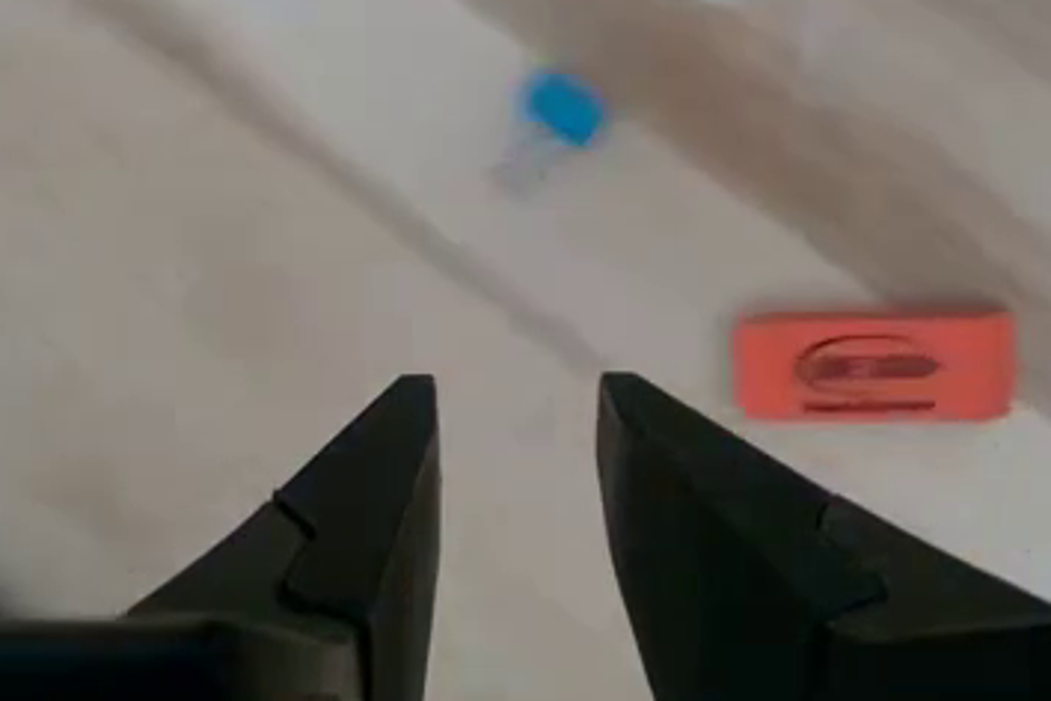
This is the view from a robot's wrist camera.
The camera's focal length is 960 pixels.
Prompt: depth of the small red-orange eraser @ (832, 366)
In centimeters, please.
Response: Approximately 18 cm

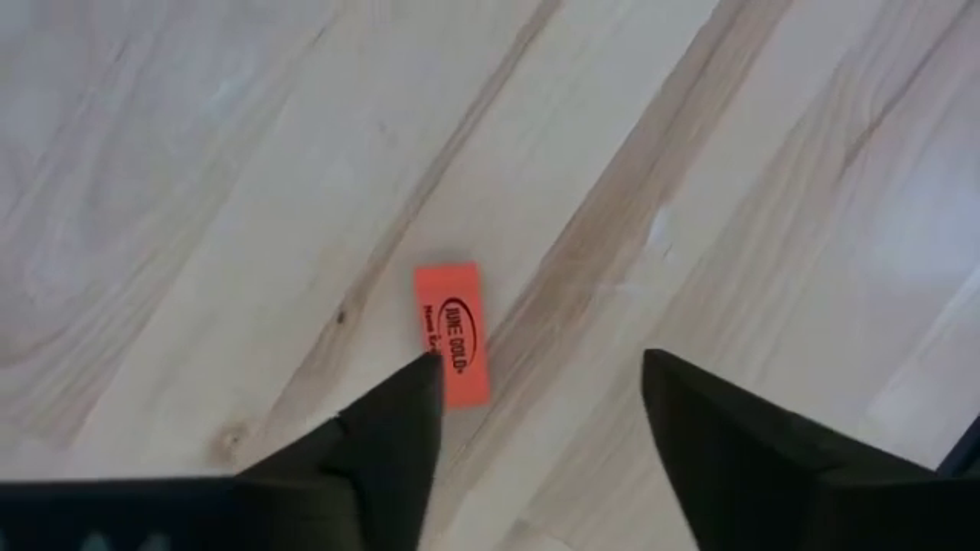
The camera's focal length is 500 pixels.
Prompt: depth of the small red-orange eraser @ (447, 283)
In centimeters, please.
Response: Approximately 16 cm

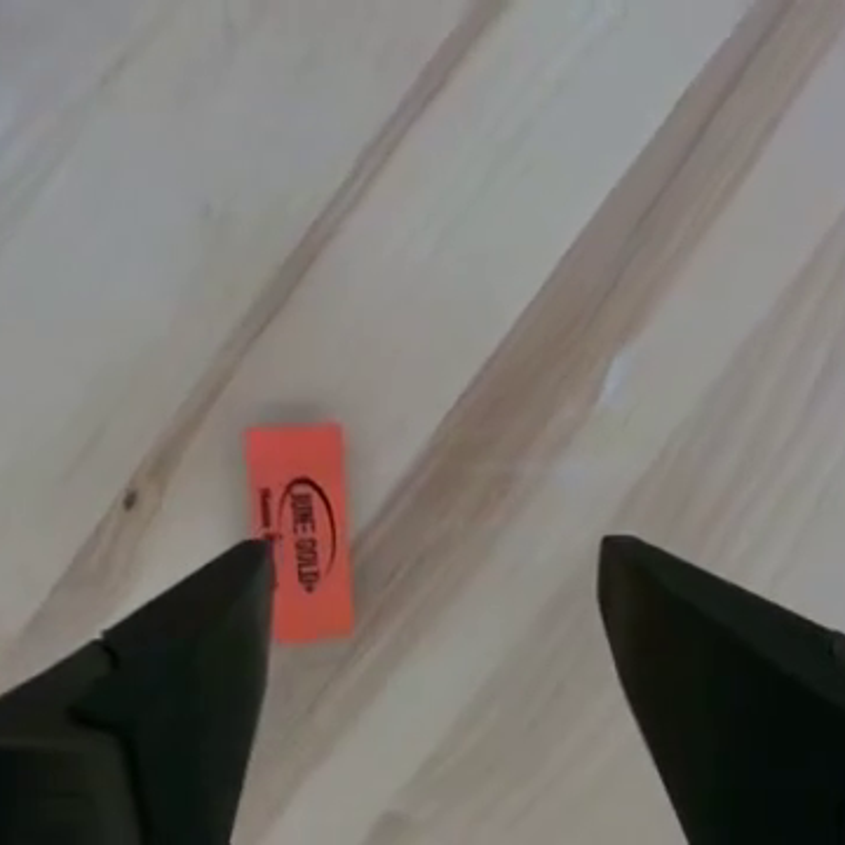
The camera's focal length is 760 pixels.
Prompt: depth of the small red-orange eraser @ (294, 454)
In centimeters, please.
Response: Approximately 16 cm

